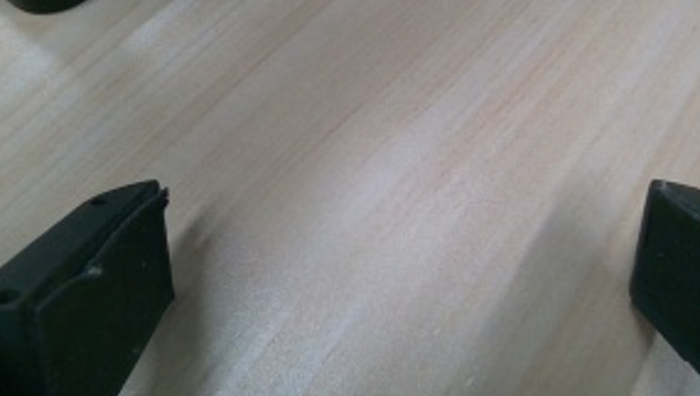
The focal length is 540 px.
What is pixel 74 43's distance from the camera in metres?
0.124

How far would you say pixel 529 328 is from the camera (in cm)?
9.8

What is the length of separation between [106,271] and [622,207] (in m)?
0.095

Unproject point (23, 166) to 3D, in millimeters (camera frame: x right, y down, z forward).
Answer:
(-68, -7, 111)

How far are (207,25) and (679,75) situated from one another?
112 millimetres

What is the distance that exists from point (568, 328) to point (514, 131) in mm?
42

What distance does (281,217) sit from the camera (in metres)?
0.107

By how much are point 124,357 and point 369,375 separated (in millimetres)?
41

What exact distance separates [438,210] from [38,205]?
81 mm

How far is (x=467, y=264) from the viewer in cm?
10.3

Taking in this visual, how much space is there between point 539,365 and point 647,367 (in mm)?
19

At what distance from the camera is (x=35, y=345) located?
5.6 cm

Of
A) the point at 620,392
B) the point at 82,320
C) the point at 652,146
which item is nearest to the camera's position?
the point at 82,320

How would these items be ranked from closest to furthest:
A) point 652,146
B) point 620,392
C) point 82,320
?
1. point 82,320
2. point 620,392
3. point 652,146

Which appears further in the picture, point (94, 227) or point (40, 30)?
point (40, 30)

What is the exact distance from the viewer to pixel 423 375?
3.72 inches

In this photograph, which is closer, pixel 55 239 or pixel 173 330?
pixel 55 239

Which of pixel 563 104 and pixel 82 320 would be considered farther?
pixel 563 104

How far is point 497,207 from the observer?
108mm

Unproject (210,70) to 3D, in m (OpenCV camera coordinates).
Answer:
(-0.032, -0.029, 0.121)

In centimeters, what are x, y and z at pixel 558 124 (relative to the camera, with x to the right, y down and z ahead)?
(4.6, -1.6, 11.6)

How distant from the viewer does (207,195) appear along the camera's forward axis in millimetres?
108

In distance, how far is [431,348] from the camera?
96mm
